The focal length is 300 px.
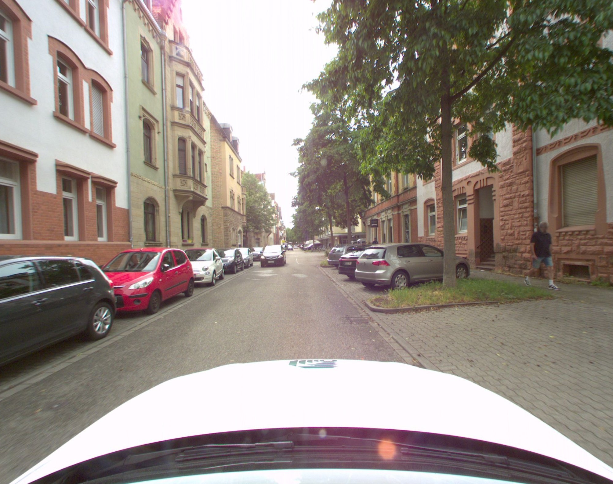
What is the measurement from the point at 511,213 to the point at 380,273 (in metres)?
6.18

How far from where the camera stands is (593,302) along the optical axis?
6058 mm

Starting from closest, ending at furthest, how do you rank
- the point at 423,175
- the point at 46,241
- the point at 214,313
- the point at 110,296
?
1. the point at 110,296
2. the point at 214,313
3. the point at 46,241
4. the point at 423,175

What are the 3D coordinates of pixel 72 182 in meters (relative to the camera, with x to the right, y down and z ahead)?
(-7.38, -1.86, 9.42)

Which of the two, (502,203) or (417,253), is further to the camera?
(502,203)

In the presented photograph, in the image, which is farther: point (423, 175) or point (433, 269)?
point (423, 175)

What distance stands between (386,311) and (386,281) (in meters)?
2.41

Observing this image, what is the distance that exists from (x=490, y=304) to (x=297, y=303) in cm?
448

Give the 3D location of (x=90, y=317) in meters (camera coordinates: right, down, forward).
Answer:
(-3.48, 1.20, 4.79)

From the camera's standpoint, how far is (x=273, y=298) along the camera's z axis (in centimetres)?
863

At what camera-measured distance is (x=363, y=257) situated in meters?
9.57

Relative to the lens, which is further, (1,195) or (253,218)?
(253,218)

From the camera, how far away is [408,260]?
908 centimetres

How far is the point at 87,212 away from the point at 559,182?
15.1 m

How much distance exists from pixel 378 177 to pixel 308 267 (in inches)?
412

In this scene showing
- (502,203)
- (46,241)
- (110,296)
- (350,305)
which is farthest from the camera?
(502,203)

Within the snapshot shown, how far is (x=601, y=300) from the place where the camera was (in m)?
6.27

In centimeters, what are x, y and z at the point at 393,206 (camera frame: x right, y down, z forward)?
(714, -285, 2443)

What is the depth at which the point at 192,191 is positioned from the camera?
1660 cm

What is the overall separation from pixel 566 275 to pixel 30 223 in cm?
1525

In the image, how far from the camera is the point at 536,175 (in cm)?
996

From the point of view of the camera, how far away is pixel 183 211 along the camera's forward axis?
58.4ft

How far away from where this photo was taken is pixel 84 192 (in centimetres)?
954
